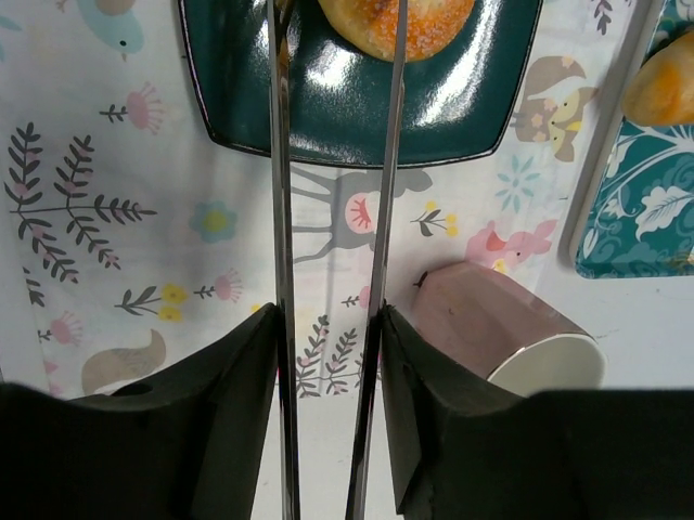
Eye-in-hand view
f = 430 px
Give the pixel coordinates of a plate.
x=347, y=103
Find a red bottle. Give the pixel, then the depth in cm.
I can't tell, because I don't see any red bottle.
